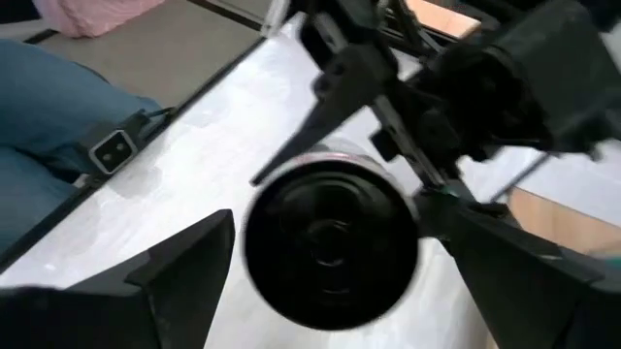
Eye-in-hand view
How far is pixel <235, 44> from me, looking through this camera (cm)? Depth: 161.0 centimetres.
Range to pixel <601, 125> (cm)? Somewhere near 12.3 centimetres.
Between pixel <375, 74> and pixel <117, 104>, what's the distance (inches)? Estimated: 19.0 inches.
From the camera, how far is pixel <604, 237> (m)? Close to 0.330 metres.
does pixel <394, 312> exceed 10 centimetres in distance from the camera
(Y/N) Y
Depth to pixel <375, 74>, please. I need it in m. Looks like 0.153 metres.
